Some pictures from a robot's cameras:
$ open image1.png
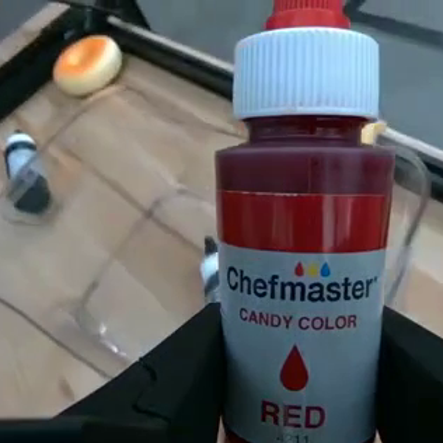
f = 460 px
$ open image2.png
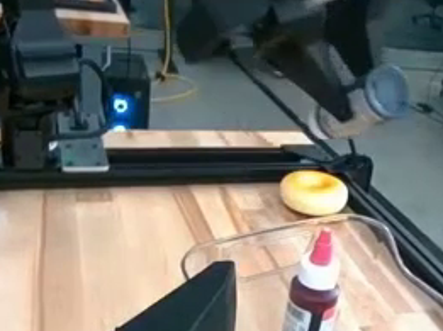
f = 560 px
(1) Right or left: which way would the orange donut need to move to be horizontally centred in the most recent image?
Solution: left
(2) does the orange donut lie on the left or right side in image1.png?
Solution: left
